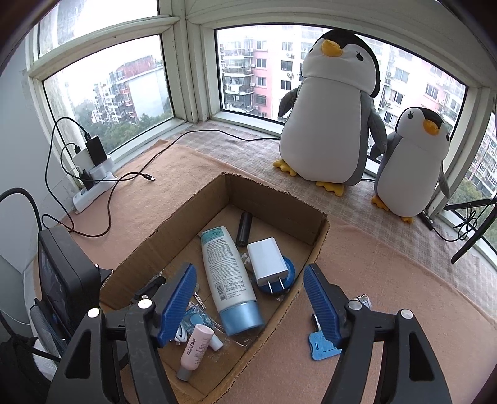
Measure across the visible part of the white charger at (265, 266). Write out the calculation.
Real size: about 3.5 cm
Edges: (253, 270), (284, 261)
Size in pixels = sqrt((284 - 253)^2 + (270 - 261)^2) = 32 px
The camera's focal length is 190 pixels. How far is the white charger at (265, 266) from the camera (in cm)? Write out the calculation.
Distance = focal length * real size / size in pixels = 190 * 3.5 / 32 = 20.8 cm
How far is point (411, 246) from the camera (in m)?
0.255
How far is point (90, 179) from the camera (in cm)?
32.3
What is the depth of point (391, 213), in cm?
30.5
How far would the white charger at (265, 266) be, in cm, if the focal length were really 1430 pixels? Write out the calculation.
Distance = focal length * real size / size in pixels = 1430 * 3.5 / 32 = 156.4 cm
